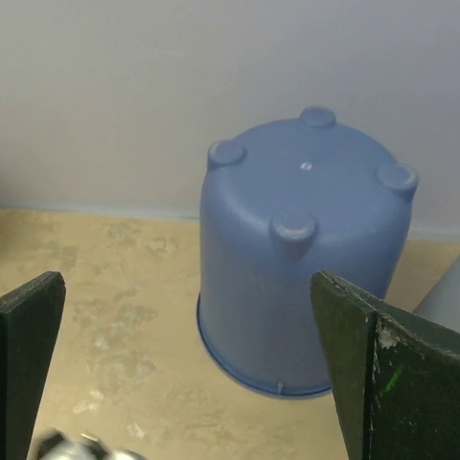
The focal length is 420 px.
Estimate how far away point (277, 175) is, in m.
0.381
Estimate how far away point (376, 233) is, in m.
0.344
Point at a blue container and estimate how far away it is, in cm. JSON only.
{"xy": [309, 189], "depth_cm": 36.6}
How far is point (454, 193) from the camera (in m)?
0.618
